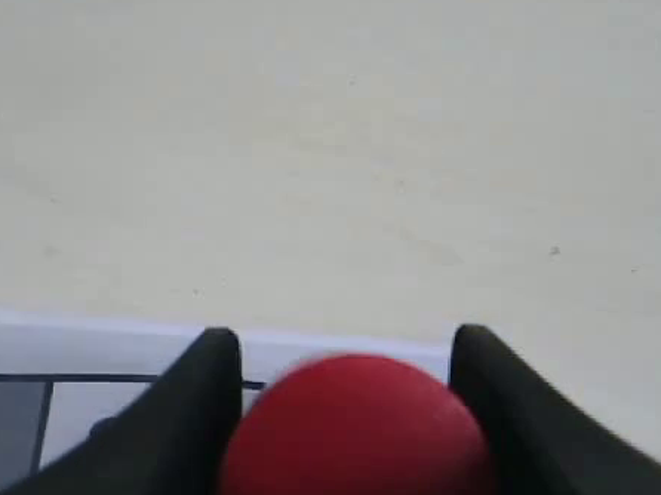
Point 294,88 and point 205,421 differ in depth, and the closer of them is point 205,421.
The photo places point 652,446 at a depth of 9.4 inches.
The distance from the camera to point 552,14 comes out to 11.0 inches.
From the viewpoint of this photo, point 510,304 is 9.6 inches away.
